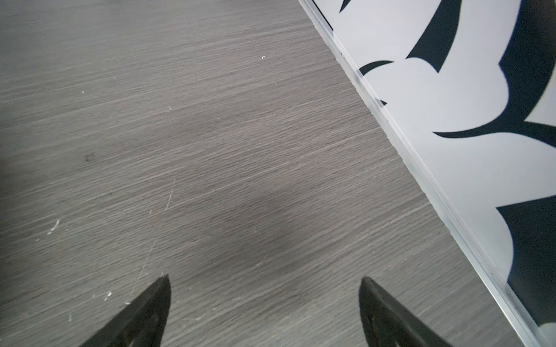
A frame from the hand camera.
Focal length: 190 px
Query: Say whether the surface at [467, 204] sits closer to the lens than the surface at [239, 258] does.
Result: no
Query: Find the distance between the surface at [115, 146] and the camera. In centimeters, please. Reply in plain English.
Result: 19.3 centimetres from the camera.
Query: I'd like the distance from the camera to the surface at [340, 226]. In centimeters, please. Reply in plain English.
Result: That's 18.4 centimetres.
Query: what depth is the surface at [394, 323] at
In centimeters, please. Reply in plain English.
Result: It's roughly 6.6 centimetres from the lens.
Query: what is distance between the surface at [98, 178] and the surface at [212, 178]
In centimeters, please. Reply in plain English.
Result: They're about 10.3 centimetres apart.
Query: Range to the surface at [212, 178]? In centimeters, please. Reply in plain English.
Result: Looks like 19.0 centimetres.
Query: distance from camera to the surface at [98, 178]? In centimeters, please. Reply in plain English.
Result: Somewhere near 18.0 centimetres.
